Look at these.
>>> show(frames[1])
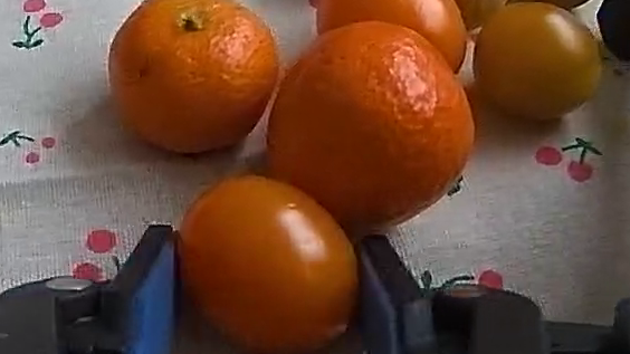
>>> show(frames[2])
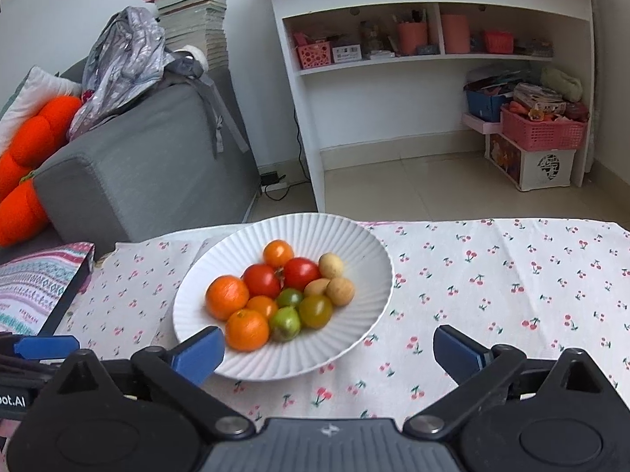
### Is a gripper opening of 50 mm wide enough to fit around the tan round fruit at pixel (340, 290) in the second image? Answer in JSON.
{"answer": true}

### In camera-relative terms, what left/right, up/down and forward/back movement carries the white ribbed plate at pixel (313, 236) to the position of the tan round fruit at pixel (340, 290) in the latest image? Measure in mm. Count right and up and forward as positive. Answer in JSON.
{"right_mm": 27, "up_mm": -50, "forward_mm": -85}

